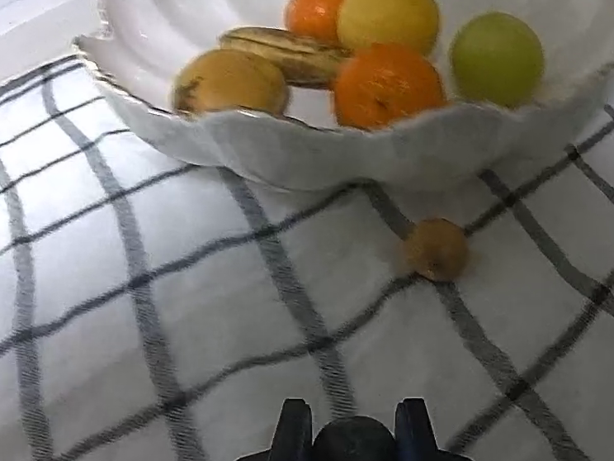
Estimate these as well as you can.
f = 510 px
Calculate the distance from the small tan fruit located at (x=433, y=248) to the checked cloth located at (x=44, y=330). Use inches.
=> Around 6.2 inches.
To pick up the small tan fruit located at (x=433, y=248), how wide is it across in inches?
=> Around 0.9 inches.
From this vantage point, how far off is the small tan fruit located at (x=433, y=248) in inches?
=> Around 6.8 inches.
